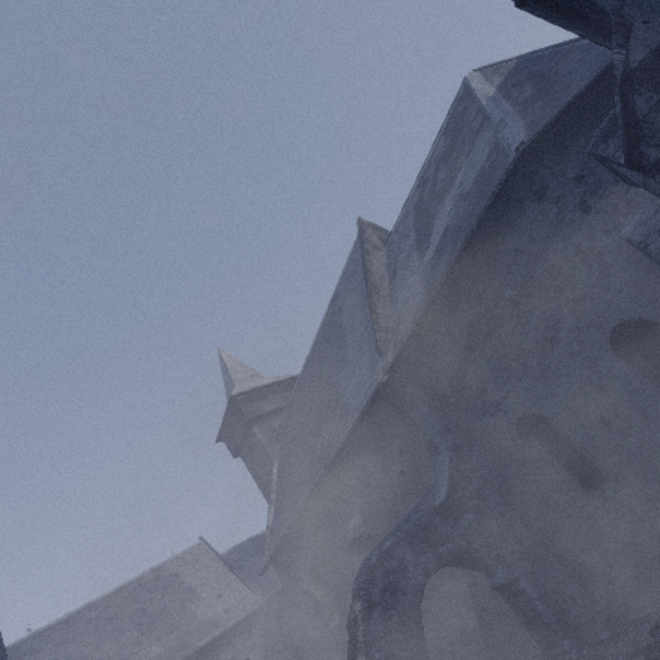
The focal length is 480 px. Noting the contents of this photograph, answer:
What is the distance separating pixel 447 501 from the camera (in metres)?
10.5

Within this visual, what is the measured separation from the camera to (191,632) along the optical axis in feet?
84.4

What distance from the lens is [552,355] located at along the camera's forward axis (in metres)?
9.64

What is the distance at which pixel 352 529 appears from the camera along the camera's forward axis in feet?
46.3

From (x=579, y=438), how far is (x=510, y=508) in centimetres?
236

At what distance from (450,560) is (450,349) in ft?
15.6

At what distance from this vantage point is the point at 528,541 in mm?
10244

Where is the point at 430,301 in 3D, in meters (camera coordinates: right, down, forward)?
(2.28, -0.64, 10.91)

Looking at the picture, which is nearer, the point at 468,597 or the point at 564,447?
the point at 564,447

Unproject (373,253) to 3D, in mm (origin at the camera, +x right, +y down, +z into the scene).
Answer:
(1522, -2656, 16767)

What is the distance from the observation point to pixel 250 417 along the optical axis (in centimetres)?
2527

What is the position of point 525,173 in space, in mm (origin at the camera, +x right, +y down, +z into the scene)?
(3726, -2973, 9238)

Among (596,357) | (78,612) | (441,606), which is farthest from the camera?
(78,612)

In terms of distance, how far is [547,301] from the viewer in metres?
9.46

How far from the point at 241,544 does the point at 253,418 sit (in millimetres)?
13099

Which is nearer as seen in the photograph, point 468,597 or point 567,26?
point 567,26

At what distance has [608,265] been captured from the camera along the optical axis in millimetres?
8503

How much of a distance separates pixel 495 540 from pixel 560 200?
689 centimetres

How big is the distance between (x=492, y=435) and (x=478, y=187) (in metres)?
5.60

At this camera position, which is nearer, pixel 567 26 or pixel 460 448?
pixel 567 26

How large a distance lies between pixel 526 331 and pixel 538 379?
1030 mm

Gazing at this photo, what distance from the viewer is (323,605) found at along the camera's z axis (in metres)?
16.2

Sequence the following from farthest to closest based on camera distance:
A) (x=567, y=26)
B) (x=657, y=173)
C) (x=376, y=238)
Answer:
(x=376, y=238)
(x=567, y=26)
(x=657, y=173)
